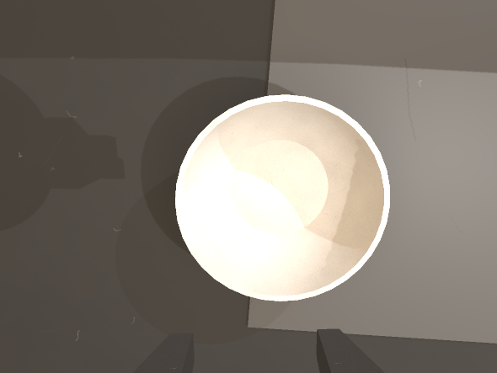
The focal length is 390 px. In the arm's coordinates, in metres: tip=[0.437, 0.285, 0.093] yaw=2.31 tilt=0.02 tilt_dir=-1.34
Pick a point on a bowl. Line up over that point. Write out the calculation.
Bowl: at (282, 198)
Going straight down, the gripper lands at: (256, 205)
Offset right in the picture ≈ 0.015 m
Offset up in the picture ≈ 0.004 m
Picture right, in the arm's axes = (cos(yaw), sin(yaw)) = (cos(2.31), sin(2.31)) = (-0.674, 0.739)
Picture up, in the arm's axes = (-sin(yaw), cos(yaw)) = (-0.739, -0.674)
Move = offset right * picture right + offset up * picture up = 0.015 * (-0.674, 0.739) + 0.004 * (-0.739, -0.674) = (-0.013, 0.008) m
Goal = tip + move = (0.437, 0.285) + (-0.013, 0.008) = (0.424, 0.293) m
Distance to move = sqrt((-0.013)^2 + 0.008^2) = 0.015 m
Already lined up (within 0.02 m)? 0.015 < 0.02, so yes
